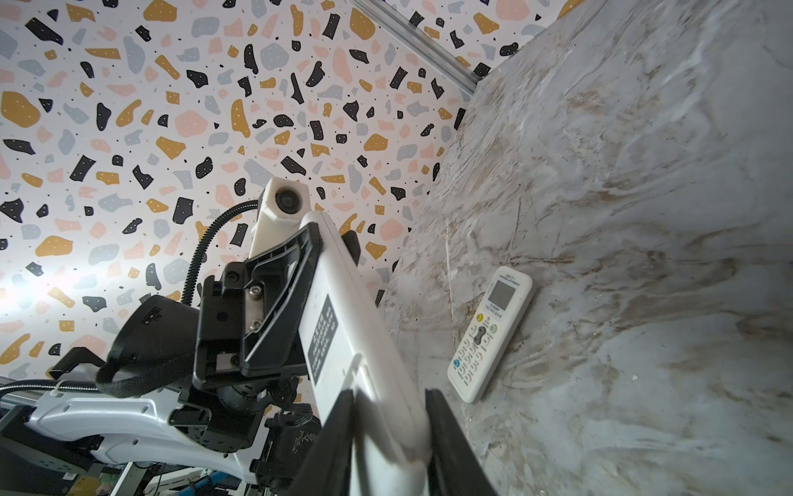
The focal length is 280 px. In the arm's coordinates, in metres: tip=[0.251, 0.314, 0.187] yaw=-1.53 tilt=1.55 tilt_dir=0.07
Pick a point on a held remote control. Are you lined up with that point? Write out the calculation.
Held remote control: pixel (368, 387)
Spot straight below the gripper: (386, 405)
Gap right in the picture: about 0.007 m, after correcting for the viewing angle (in raw pixels, the point is left of the landing spot)
Gap up in the picture: about -0.001 m
Picture right, in the arm's axes = (cos(yaw), sin(yaw)) = (cos(-1.53), sin(-1.53)) = (0.041, -0.999)
Picture up, in the arm's axes = (-sin(yaw), cos(yaw)) = (0.999, 0.041)
Move = gap right * picture right + gap up * picture up = 0.007 * (0.041, -0.999) + (-0.001) * (0.999, 0.041) = (-0.001, -0.007) m
Goal = tip + move = (0.251, 0.314) + (-0.001, -0.007) = (0.250, 0.307) m
Length of the move = sqrt((-0.001)^2 + (-0.007)^2) = 0.007 m
Lined up (within 0.02 m)? 0.007 < 0.02, so yes
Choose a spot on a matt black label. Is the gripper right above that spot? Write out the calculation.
Matt black label: pixel (323, 339)
Spot straight below the gripper: (386, 405)
Gap right in the picture: about -0.017 m
Gap up in the picture: about 0.030 m
Picture right, in the arm's axes = (cos(yaw), sin(yaw)) = (cos(-1.53), sin(-1.53)) = (0.041, -0.999)
Picture up, in the arm's axes = (-sin(yaw), cos(yaw)) = (0.999, 0.041)
Move = gap right * picture right + gap up * picture up = -0.017 * (0.041, -0.999) + 0.030 * (0.999, 0.041) = (0.029, 0.018) m
Goal = tip + move = (0.251, 0.314) + (0.029, 0.018) = (0.280, 0.332) m
Length of the move = sqrt(0.029^2 + 0.018^2) = 0.034 m
Lined up (within 0.02 m)? 0.034 >= 0.02, so no
